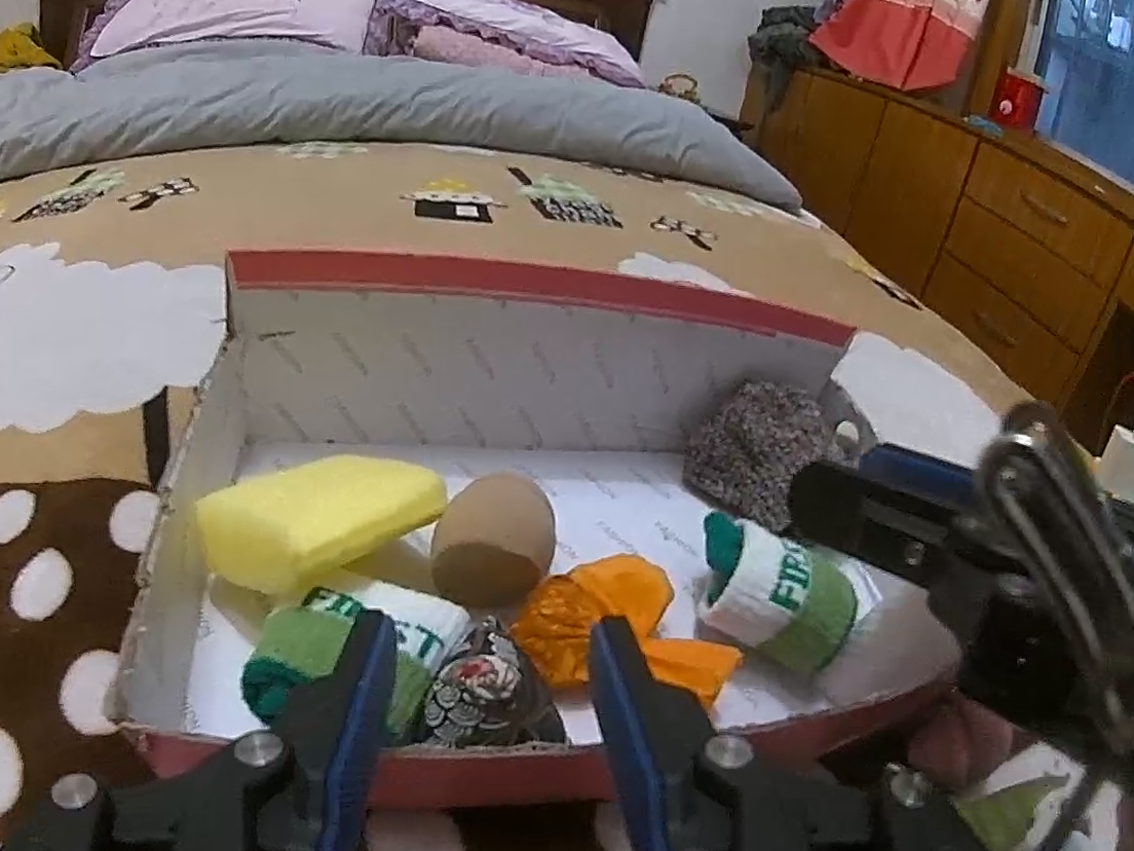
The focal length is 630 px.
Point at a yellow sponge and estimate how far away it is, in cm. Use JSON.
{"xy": [270, 534], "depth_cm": 16.8}
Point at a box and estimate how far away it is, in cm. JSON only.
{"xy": [578, 381], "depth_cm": 26.9}
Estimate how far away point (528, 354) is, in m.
0.257
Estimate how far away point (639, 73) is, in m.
1.403
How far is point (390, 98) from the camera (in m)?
0.793
